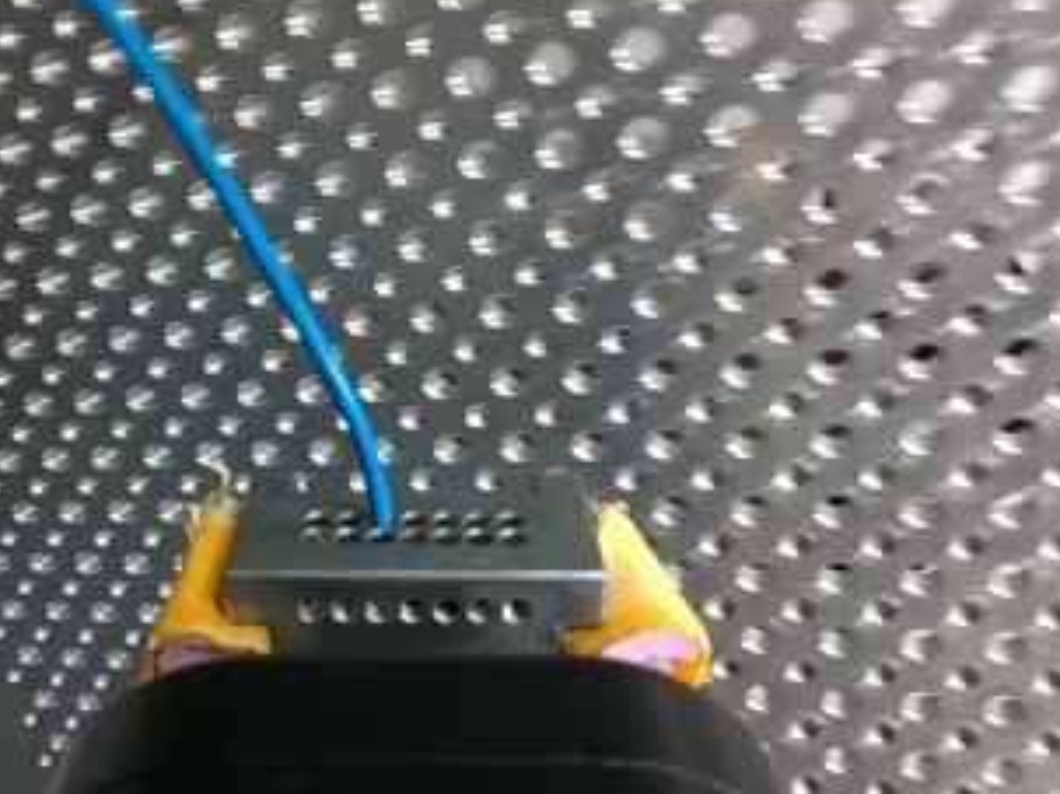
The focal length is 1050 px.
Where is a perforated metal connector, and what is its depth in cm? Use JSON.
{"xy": [467, 582], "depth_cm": 11.0}
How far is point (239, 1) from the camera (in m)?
0.27
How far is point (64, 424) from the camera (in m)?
0.34
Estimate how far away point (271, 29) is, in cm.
27.0
